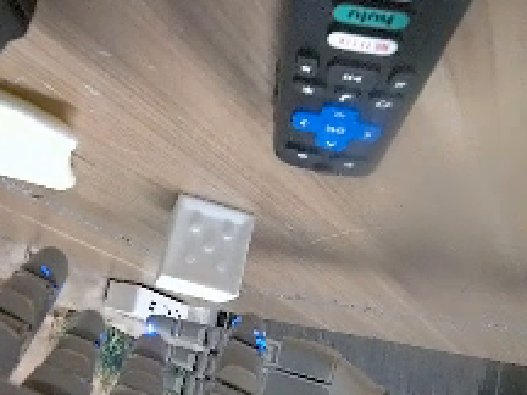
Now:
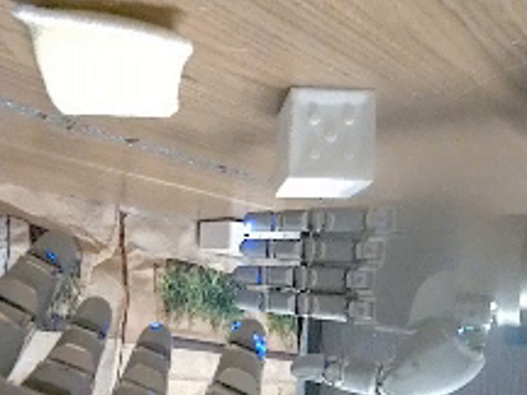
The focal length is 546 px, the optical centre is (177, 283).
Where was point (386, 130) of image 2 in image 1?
[270, 250]
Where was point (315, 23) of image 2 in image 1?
[194, 149]
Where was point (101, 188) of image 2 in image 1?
[15, 228]
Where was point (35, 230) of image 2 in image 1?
out of view
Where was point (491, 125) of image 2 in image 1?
[357, 267]
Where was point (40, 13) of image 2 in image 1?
out of view
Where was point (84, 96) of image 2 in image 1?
out of view
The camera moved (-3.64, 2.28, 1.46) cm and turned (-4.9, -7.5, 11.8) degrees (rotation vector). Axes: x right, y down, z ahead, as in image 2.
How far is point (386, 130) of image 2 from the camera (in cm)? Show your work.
In image 1: (270, 250)
Lens distortion: small, but non-square pixels can throw off triangulation
Depth by eye ≈ 41.1 cm
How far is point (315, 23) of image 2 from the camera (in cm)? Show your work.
In image 1: (194, 149)
Lens distortion: small, but non-square pixels can throw off triangulation
Depth by eye ≈ 26.2 cm
